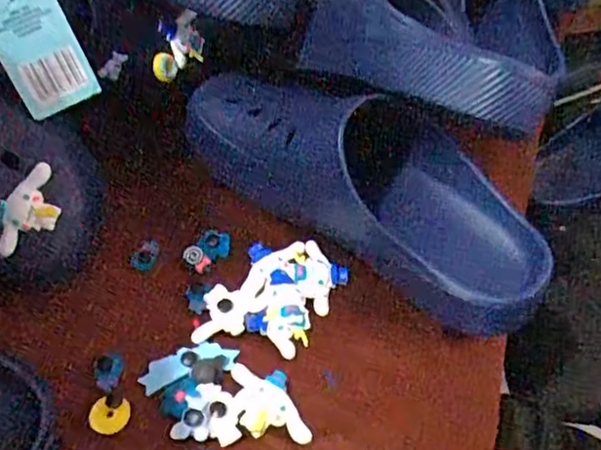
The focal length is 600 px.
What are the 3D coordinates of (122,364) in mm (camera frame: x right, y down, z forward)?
(-117, 92, 396)

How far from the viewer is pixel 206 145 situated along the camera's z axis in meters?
0.50

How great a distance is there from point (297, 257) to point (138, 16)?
24.2 cm

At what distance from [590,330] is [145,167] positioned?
1.647ft

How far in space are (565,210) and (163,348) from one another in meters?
0.51

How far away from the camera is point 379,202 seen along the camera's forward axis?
0.49m

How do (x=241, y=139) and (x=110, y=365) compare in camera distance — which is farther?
(x=241, y=139)

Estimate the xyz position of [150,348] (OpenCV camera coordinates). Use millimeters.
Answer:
(-101, 84, 410)

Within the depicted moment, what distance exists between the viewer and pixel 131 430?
0.37 m

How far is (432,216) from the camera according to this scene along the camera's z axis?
18.33 inches

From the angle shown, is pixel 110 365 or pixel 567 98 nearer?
pixel 110 365

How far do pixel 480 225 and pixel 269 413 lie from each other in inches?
8.09

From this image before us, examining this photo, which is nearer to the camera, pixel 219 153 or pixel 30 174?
pixel 30 174

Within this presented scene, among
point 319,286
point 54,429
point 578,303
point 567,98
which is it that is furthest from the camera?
point 567,98

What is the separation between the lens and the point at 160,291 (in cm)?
43.7

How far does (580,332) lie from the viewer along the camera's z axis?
0.67m

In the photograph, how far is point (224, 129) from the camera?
19.22 inches

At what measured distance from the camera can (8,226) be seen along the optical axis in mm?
388

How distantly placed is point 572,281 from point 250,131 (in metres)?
0.42

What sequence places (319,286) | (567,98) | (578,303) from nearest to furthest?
(319,286), (578,303), (567,98)

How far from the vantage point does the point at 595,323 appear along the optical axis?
0.66 m

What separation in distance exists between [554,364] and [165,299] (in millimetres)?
458

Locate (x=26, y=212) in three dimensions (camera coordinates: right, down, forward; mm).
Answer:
(-177, -8, 392)
